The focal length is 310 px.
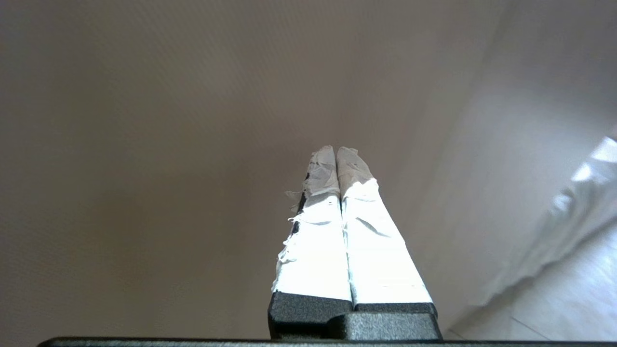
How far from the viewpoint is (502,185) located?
36.0 cm

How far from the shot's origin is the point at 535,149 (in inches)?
13.22

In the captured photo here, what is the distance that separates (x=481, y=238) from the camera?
0.454 meters

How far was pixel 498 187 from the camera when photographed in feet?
1.184

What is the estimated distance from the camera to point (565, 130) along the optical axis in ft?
1.139

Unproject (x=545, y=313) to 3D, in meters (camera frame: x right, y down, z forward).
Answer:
(0.821, 0.472, 1.076)

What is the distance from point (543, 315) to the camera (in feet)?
3.498

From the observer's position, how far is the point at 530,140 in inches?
12.55

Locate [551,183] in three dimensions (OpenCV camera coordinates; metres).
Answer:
(0.360, 0.009, 0.462)

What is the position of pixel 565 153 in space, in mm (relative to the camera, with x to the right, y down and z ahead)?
(335, -31, 405)

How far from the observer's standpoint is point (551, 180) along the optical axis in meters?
0.450

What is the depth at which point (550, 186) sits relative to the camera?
0.471 m
